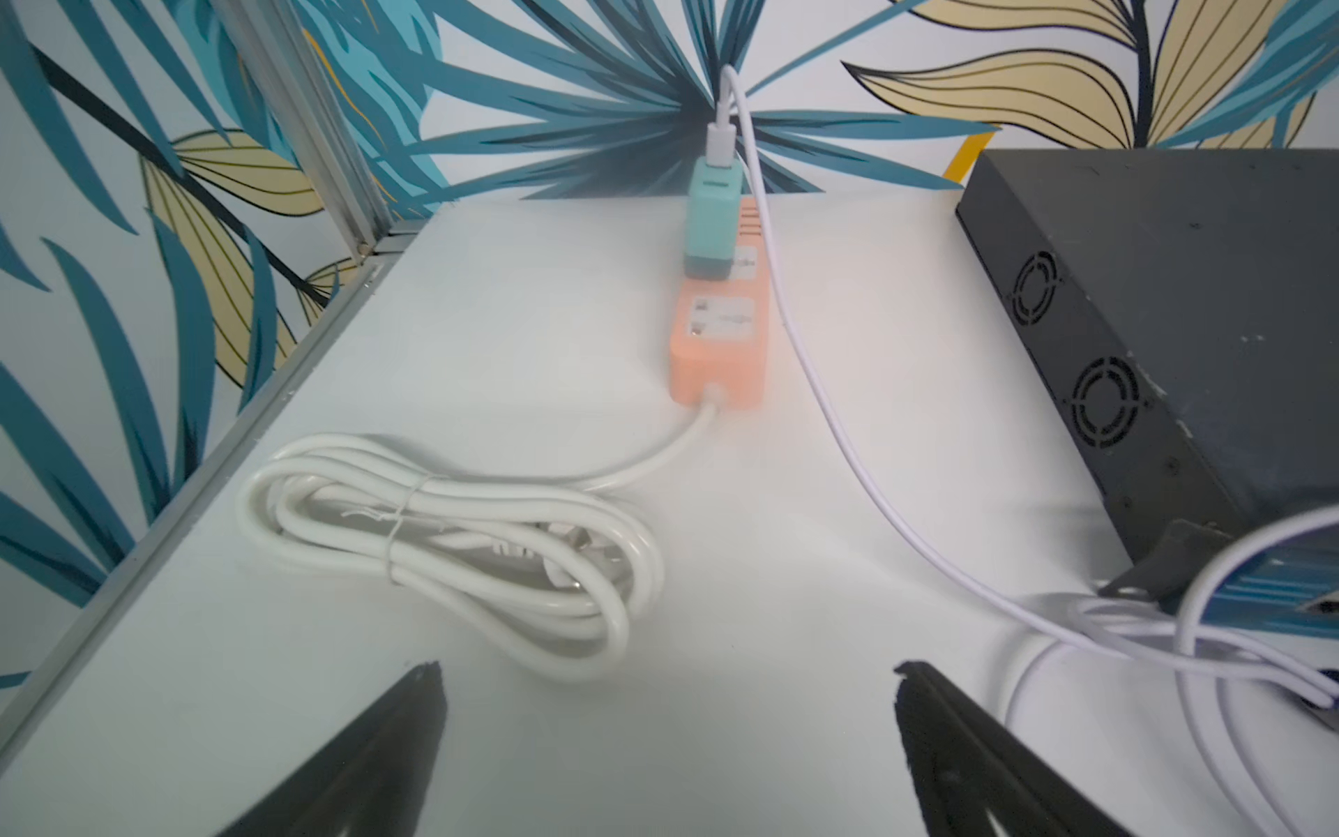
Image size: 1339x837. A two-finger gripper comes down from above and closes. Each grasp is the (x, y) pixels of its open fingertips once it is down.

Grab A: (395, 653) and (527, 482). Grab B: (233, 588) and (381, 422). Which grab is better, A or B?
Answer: A

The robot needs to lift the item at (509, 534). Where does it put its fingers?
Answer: [[385, 671], [522, 470]]

